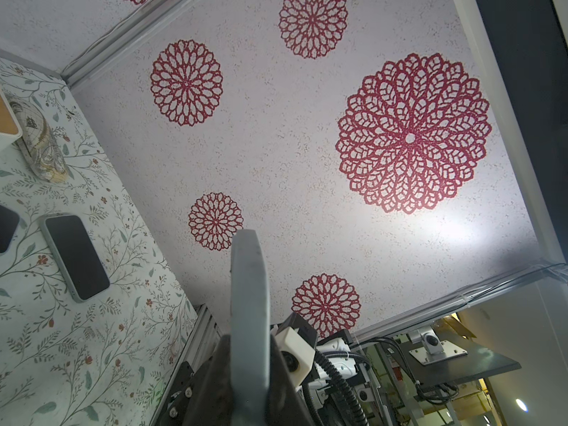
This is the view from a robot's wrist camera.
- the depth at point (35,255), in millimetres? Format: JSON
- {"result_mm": 317}
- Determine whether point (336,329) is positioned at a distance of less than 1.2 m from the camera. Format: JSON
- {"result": true}
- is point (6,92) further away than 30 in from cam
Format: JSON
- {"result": false}
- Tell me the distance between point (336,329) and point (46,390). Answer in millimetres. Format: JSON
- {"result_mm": 700}
